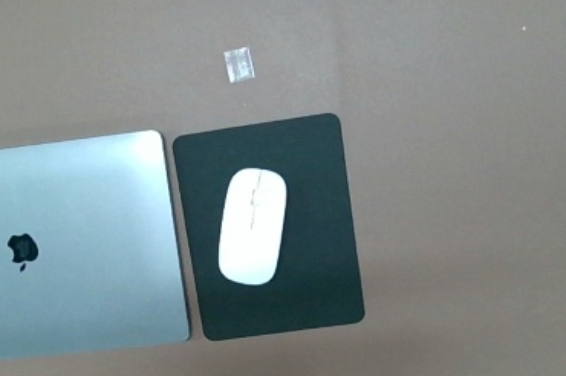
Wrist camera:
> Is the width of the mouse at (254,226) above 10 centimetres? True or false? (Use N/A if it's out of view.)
false
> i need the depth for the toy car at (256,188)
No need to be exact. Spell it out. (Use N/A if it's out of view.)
N/A
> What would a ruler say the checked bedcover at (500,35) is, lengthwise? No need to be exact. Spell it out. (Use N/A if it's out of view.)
N/A
